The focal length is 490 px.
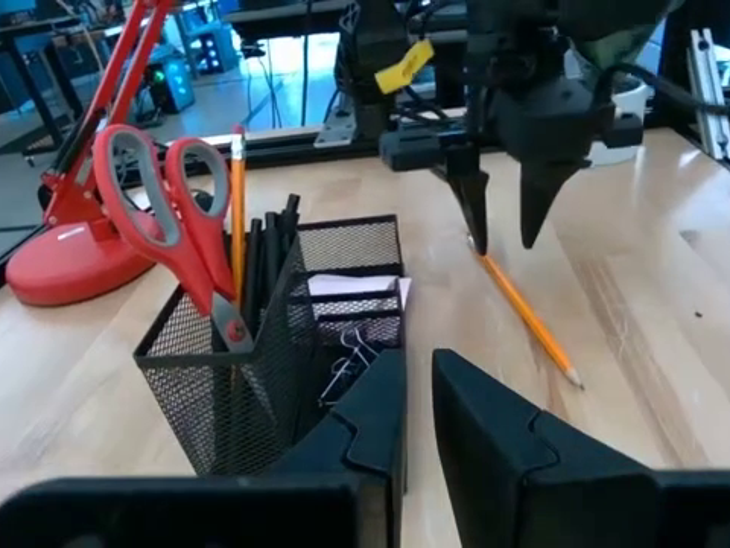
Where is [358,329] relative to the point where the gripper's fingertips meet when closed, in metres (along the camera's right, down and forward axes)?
(-0.015, 0.014, 0.198)

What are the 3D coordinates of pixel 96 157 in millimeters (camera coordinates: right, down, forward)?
(-124, -54, 227)

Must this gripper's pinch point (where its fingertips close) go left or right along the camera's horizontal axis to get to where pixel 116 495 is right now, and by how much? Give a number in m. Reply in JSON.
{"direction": "left", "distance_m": 0.028}

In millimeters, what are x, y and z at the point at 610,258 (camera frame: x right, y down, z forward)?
(193, -13, 384)

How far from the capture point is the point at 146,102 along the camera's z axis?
431.1cm

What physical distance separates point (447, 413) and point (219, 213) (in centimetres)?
20.7

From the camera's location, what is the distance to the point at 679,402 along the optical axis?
10.34 inches

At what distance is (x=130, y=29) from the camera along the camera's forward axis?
439 millimetres

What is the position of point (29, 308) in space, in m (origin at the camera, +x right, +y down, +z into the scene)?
(-0.305, 0.031, 0.446)

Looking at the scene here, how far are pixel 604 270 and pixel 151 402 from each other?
33.7 cm

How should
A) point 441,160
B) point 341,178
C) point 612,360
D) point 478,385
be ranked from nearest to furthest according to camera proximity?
point 478,385, point 612,360, point 441,160, point 341,178

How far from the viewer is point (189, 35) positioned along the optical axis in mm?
4538

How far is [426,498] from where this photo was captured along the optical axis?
0.24 meters

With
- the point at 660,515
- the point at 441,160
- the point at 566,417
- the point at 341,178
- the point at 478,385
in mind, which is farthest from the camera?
the point at 341,178

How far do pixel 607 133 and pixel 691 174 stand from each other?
21.5cm

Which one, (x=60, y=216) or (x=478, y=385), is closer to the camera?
(x=478, y=385)

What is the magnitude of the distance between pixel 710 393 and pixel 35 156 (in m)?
4.76

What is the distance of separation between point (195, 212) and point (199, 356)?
3.41 inches

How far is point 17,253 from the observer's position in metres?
0.48

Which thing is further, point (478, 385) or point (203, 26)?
point (203, 26)

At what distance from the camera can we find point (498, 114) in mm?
317

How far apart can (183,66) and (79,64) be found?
2.839 feet

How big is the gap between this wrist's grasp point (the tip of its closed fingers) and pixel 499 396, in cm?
3.3

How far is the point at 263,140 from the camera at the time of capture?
70.2 centimetres

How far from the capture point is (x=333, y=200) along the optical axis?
21.57 inches

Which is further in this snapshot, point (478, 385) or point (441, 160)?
point (441, 160)

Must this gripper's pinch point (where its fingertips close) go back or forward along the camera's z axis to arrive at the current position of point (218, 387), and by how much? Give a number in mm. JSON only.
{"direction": "forward", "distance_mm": 98}
